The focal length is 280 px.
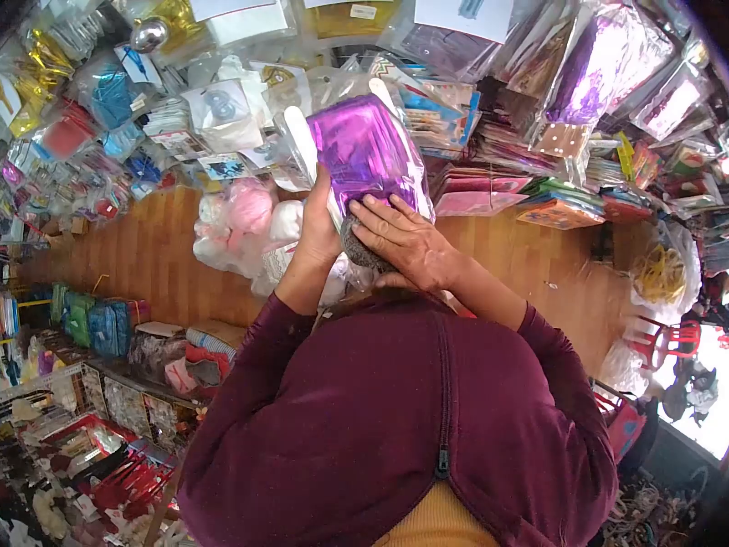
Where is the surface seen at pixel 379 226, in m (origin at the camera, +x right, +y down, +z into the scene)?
(0.018, -0.056, 0.332)

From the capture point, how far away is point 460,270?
1.153 ft

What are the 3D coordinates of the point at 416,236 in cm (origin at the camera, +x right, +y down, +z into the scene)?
(6.3, -4.5, 33.9)

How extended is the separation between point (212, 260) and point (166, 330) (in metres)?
0.60

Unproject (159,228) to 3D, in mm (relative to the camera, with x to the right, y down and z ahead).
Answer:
(-1240, -286, 1359)

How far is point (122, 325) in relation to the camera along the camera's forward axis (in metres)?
1.09

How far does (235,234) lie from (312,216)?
1.01 metres

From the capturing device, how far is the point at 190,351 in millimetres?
1008

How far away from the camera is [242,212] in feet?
3.56

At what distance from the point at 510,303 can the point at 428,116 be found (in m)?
0.35

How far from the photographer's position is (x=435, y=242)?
0.36 meters

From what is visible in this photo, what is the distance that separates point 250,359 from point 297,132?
0.29 m

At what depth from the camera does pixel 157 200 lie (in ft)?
4.37

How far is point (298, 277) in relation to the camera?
34.8 cm

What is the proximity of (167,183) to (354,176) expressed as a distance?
4.491 ft

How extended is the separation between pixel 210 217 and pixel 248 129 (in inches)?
30.26

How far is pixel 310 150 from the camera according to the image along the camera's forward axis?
11.76 inches

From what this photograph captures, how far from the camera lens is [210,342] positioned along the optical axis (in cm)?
102.0
